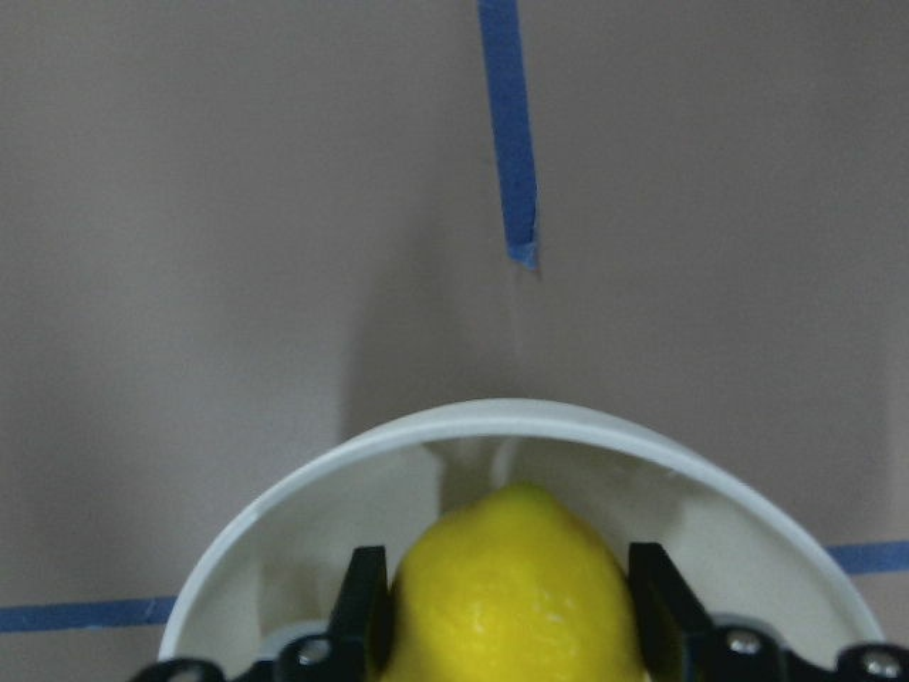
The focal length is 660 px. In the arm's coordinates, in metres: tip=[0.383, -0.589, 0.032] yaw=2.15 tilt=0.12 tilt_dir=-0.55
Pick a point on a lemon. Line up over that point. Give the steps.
Lemon: at (509, 593)
Where the gripper would land: (506, 578)
Gap right in the image ≈ 0.002 m
Gap up in the image ≈ 0.011 m, ignoring height (the point only appears below the landing spot because of the viewpoint)
Image right, in the arm's axes = (cos(yaw), sin(yaw)) = (cos(2.15), sin(2.15)) = (-0.547, 0.837)
Image up, in the arm's axes = (-sin(yaw), cos(yaw)) = (-0.837, -0.547)
Move = gap right · image right + gap up · image up = 0.002 · (-0.547, 0.837) + 0.011 · (-0.837, -0.547) = (-0.010, -0.004) m
Goal = tip + move = (0.383, -0.589) + (-0.010, -0.004) = (0.373, -0.593) m
Distance to move = √((-0.010)² + (-0.004)²) = 0.011 m
Lined up to begin with (within 0.02 m)? 0.011 < 0.02, so yes
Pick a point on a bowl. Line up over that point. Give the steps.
Bowl: at (270, 574)
Where the gripper would land: (506, 578)
Gap right in the image ≈ -0.060 m
Gap up in the image ≈ -0.002 m
Image right, in the arm's axes = (cos(yaw), sin(yaw)) = (cos(2.15), sin(2.15)) = (-0.547, 0.837)
Image up, in the arm's axes = (-sin(yaw), cos(yaw)) = (-0.837, -0.547)
Move = gap right · image right + gap up · image up = -0.060 · (-0.547, 0.837) + (-0.002) · (-0.837, -0.547) = (0.034, -0.049) m
Goal = tip + move = (0.383, -0.589) + (0.034, -0.049) = (0.417, -0.638) m
Distance to move = √(0.034² + (-0.049)²) = 0.060 m
Lined up to begin with (within 0.02 m)? 0.060 ≥ 0.02, so no
